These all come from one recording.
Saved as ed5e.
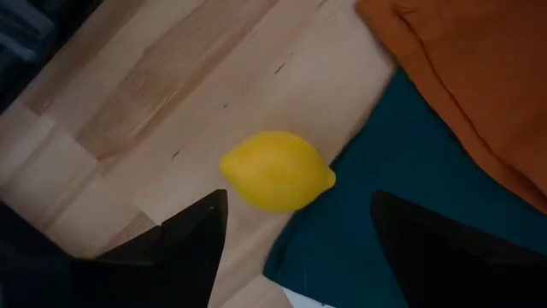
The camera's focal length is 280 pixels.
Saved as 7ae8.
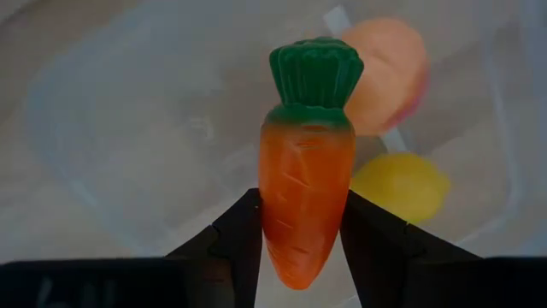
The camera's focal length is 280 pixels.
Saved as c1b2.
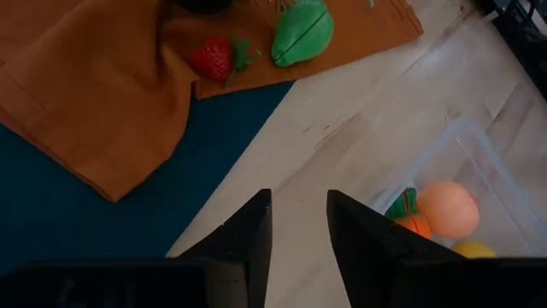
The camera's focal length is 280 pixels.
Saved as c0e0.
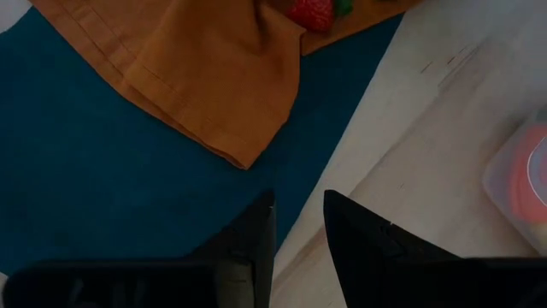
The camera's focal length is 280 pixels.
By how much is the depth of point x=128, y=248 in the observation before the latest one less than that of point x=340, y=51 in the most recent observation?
3.4 centimetres.
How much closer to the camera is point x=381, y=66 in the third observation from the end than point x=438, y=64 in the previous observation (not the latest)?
24.5 centimetres.
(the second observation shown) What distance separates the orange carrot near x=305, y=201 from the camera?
About 8.4 centimetres.
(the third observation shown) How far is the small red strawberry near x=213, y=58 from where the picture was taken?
About 20.5 centimetres.
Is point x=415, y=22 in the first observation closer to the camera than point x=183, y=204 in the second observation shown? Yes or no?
Yes.
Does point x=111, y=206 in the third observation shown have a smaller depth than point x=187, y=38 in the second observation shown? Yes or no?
No.
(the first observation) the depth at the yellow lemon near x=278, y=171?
About 14.4 centimetres.
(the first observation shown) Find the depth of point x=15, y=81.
About 14.7 centimetres.
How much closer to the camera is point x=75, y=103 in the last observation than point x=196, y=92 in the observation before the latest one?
3.2 centimetres.
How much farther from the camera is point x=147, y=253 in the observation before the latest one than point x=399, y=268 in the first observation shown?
9.2 centimetres.
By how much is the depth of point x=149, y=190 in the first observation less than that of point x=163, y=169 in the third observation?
2.6 centimetres.
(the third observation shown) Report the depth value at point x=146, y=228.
About 18.2 centimetres.
